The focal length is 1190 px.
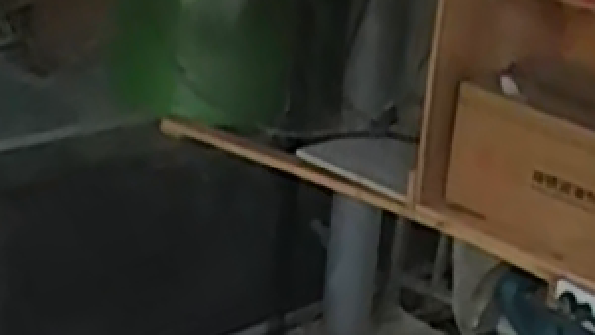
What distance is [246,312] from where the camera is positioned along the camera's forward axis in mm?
2720

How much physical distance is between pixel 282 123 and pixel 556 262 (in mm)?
690

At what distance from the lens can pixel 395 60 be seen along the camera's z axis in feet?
8.624

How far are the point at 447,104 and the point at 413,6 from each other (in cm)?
56.7

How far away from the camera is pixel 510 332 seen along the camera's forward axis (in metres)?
2.241

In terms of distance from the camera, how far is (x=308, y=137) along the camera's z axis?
230.8 cm

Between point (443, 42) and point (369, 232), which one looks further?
point (369, 232)

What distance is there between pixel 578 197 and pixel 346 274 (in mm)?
1128

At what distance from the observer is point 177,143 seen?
245.2 centimetres

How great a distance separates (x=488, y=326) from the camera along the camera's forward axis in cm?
223.1

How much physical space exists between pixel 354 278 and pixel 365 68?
60.4 cm

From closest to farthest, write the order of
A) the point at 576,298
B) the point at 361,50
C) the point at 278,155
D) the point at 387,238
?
the point at 576,298 < the point at 278,155 < the point at 361,50 < the point at 387,238

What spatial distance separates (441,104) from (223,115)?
57.2 cm

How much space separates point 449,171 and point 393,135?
11.00 inches

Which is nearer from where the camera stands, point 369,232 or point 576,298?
point 576,298

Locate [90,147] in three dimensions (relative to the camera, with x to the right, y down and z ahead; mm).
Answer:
(-406, -40, 2374)

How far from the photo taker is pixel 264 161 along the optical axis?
2.358 m

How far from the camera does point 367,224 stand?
9.022 feet

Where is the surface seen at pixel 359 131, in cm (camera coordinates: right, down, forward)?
(12.6, -7.2, 240.3)

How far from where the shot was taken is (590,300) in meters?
1.845

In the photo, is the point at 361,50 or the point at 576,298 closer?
the point at 576,298

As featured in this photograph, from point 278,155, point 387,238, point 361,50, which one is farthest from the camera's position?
point 387,238

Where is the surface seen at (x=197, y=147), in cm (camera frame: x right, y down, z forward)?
(-20.0, -4.0, 240.6)
